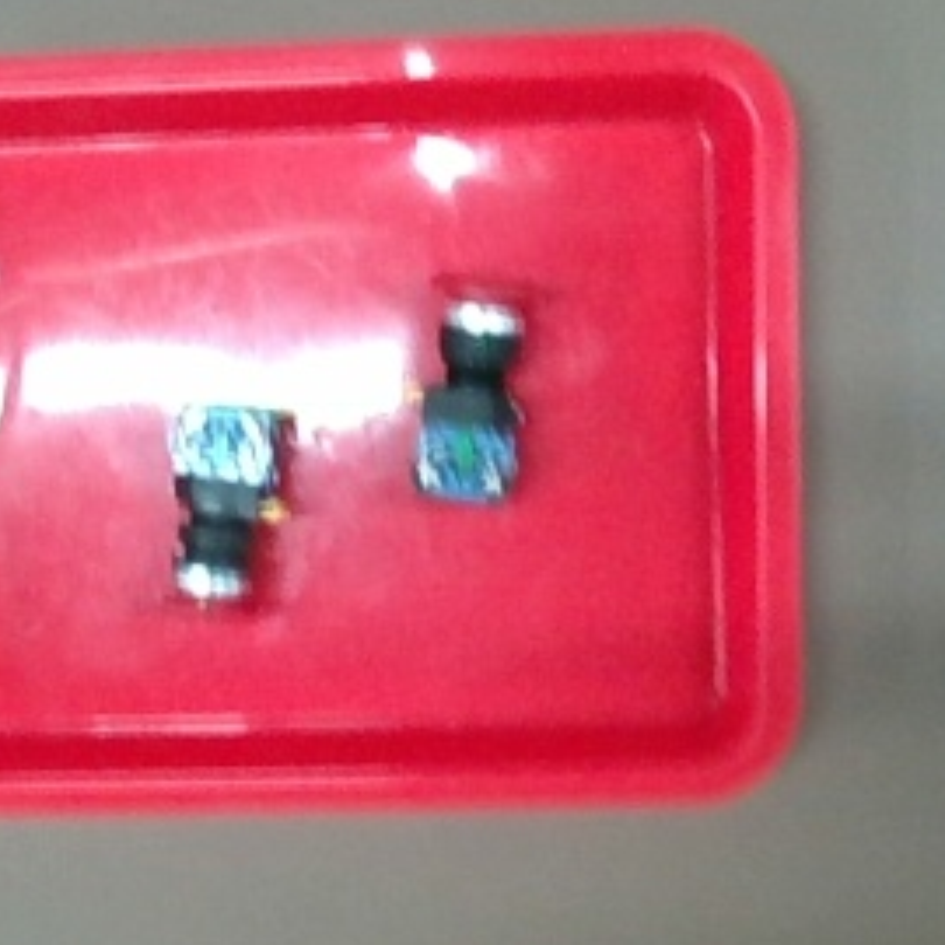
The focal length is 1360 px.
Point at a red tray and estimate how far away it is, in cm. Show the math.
Location: (96, 243)
Edge pixels: (308, 45), (322, 801)
Apparent span = √((322 − 308)² + (801 − 45)²) = 756 px
True span ≈ 26.1 cm
Depth = focal length × true span ÷ apparent span = 1360 × 26.1 ÷ 756 = 47.0 cm
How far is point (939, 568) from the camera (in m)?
0.50
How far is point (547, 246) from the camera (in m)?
0.49
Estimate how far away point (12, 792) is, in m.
0.49
